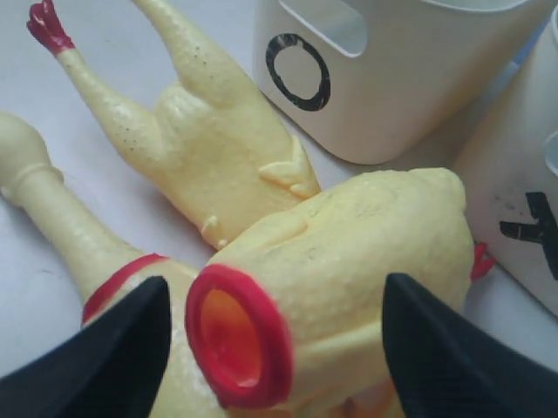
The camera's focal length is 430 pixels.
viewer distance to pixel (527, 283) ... 30 cm.
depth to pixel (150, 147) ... 26 cm.
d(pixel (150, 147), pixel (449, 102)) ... 21 cm.
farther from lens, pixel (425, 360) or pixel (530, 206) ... Pixel (530, 206).
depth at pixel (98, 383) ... 7 cm.
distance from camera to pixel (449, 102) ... 31 cm.
